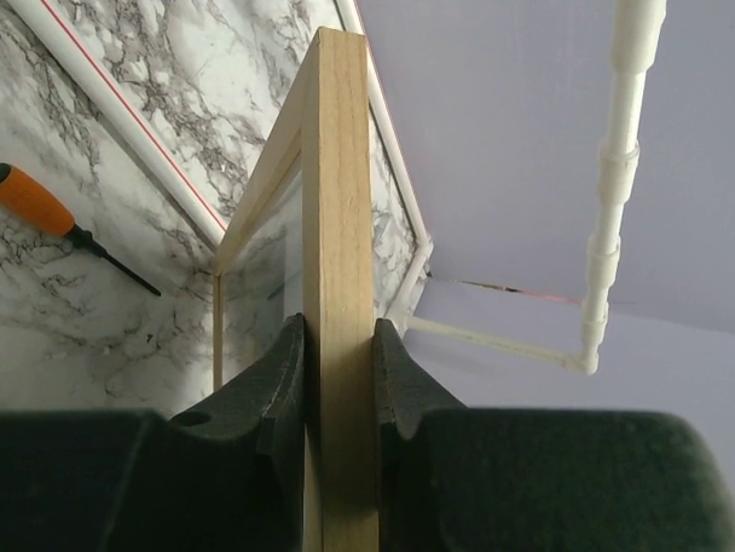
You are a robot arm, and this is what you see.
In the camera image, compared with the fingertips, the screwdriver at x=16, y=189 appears higher.
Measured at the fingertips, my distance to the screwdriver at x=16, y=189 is 30.6 cm.
